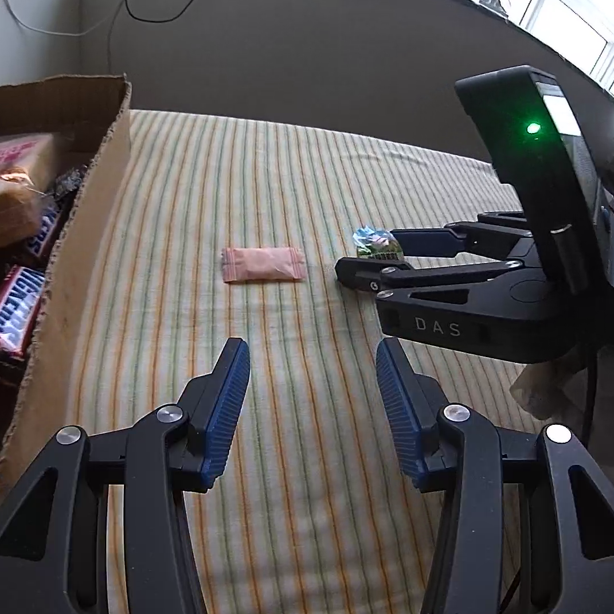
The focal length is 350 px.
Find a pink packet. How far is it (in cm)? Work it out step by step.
Position in the image: (241, 264)
Endpoints: (222, 265), (305, 264)
Size in the image = √((305 - 222)² + (265 - 264)²) = 83 px
Real size ≈ 5.0 cm
Distance = focal length × real size / size in the image = 350 × 5.0 / 83 = 21.1 cm
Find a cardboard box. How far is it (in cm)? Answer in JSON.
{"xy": [85, 108], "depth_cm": 20.7}
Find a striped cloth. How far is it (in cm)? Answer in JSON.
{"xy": [312, 525], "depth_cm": 12.1}
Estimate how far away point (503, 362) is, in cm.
20.5
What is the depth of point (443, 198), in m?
0.312
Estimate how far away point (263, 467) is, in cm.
13.4
